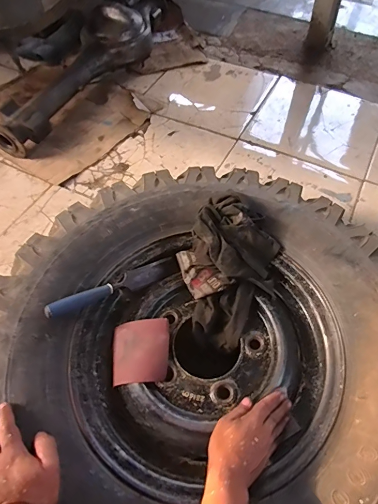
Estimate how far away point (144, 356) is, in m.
0.593
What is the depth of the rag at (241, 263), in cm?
66.4
